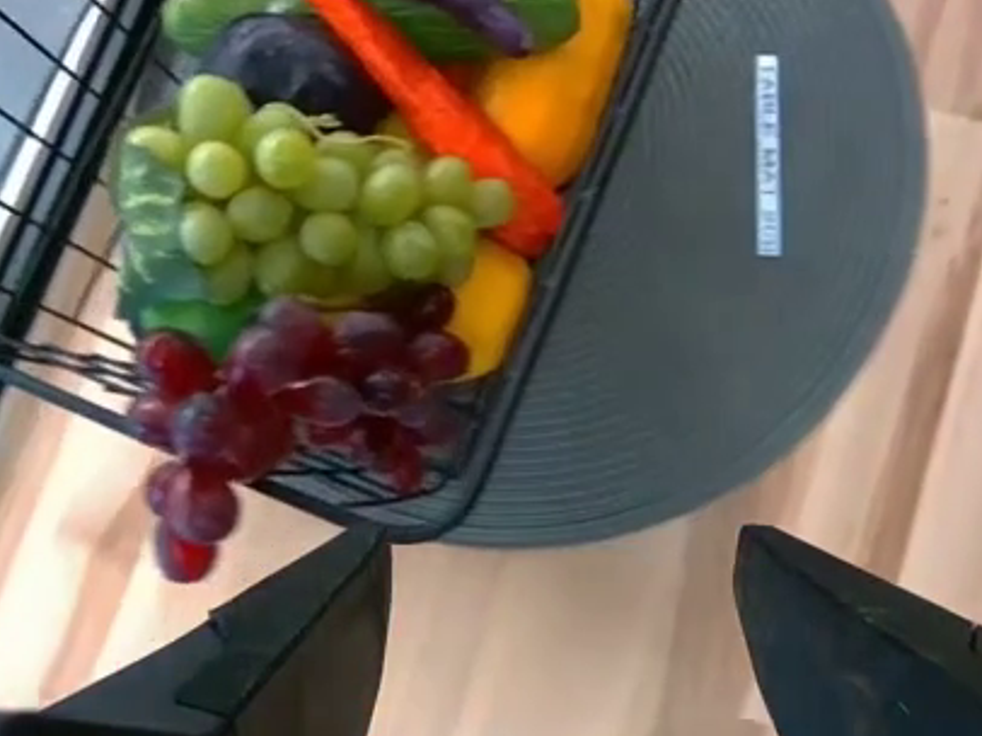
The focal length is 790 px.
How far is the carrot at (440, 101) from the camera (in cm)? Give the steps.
True size ~ 2.4 cm
Edges: (409, 126), (458, 87)
Size in the image = sqrt((458 - 409)**2 + (126 - 87)**2) = 63 px
Distance = focal length * true size / size in the image = 790 * 2.4 / 63 = 30.1 cm
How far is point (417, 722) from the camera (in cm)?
32.5
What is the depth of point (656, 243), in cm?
35.0
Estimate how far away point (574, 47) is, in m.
0.314
